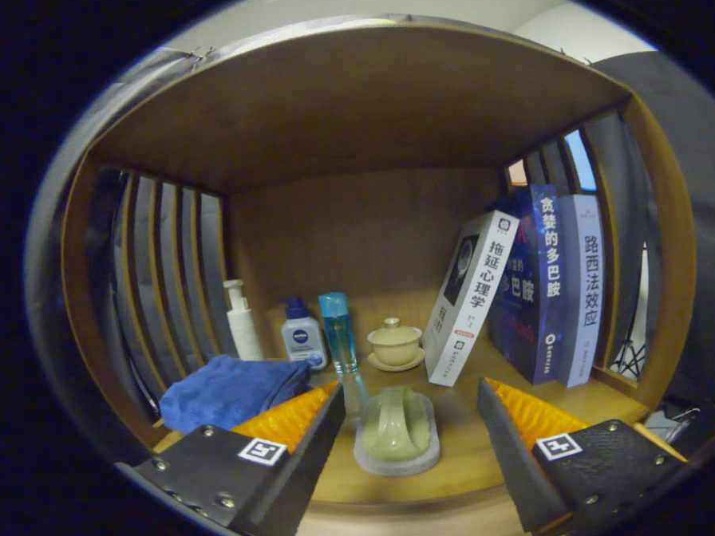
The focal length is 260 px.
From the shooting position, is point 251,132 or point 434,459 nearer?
point 434,459

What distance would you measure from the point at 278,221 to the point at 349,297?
0.206m

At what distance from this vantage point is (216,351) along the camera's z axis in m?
0.366

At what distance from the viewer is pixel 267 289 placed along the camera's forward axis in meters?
0.466

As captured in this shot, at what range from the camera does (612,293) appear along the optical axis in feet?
0.582

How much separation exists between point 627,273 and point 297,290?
94.5cm

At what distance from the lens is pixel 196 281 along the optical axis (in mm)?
354

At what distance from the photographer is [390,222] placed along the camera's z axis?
0.445m

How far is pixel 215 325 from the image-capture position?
384 millimetres

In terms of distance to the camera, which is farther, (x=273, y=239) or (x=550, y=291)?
(x=273, y=239)

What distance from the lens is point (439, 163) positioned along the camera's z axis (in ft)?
1.344

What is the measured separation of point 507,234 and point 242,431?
31.2 centimetres

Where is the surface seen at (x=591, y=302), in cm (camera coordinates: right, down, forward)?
(23.8, 3.7, 18.7)

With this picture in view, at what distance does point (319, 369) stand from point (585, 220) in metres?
0.436

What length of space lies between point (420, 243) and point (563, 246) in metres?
0.252

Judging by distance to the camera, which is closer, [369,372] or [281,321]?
[369,372]

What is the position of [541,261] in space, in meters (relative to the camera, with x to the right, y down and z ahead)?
(0.189, -0.012, 0.224)

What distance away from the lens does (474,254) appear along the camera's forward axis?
0.959 ft

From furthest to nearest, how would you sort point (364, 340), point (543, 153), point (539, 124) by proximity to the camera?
point (364, 340) > point (543, 153) > point (539, 124)

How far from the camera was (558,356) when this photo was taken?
0.219 m

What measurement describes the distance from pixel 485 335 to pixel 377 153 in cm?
40.2

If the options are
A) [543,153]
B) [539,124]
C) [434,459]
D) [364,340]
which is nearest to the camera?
[434,459]

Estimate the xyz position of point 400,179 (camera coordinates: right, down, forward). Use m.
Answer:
(0.069, -0.184, 0.441)
